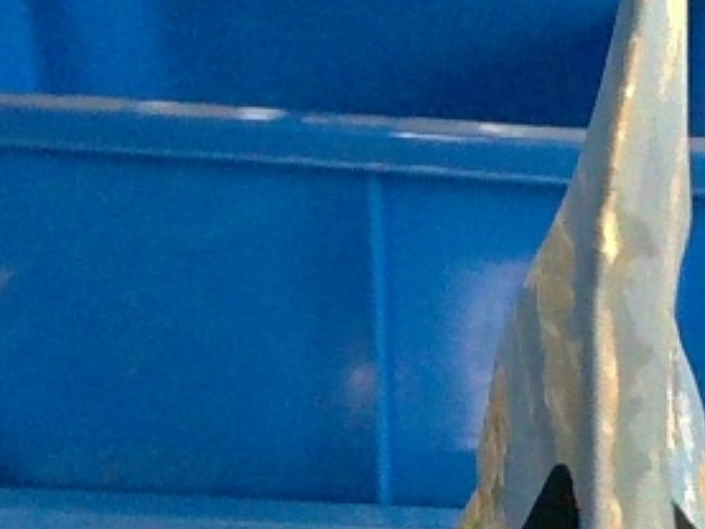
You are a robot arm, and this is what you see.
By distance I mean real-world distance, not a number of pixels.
From the spot at pixel column 334, row 212 to the spot at pixel column 125, row 492 it is 15 cm.
The spot at pixel column 125, row 492 is at a depth of 41 cm.
The estimated depth of the spot at pixel column 82, row 44 from the camera is 71 cm.
The spot at pixel column 159, row 184 is at a depth of 34 cm.
